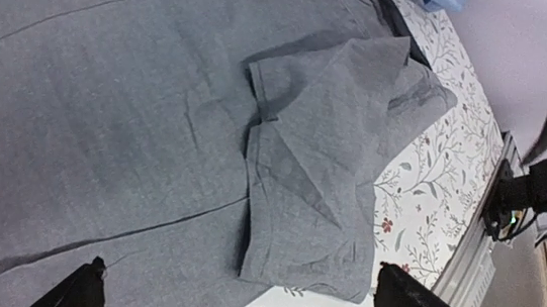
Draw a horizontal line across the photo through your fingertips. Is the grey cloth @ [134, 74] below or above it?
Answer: above
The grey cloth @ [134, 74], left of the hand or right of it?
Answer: left
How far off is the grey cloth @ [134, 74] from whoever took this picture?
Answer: 249 mm
